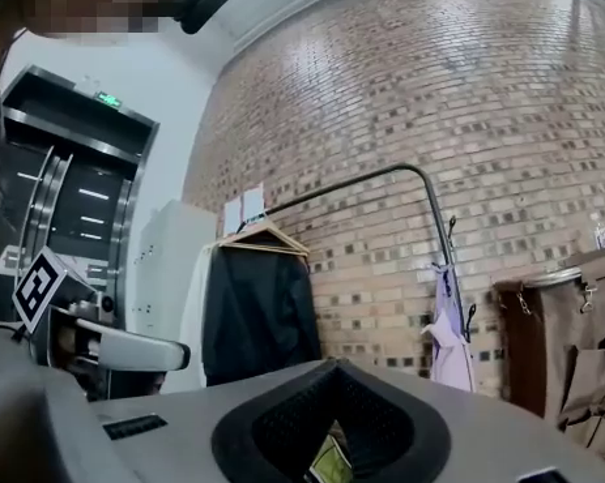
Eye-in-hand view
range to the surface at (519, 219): 52.4 centimetres
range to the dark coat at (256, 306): 83.0 centimetres
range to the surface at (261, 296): 85.5 centimetres
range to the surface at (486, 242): 59.6 centimetres
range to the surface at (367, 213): 93.8 centimetres
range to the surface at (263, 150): 155.8 centimetres
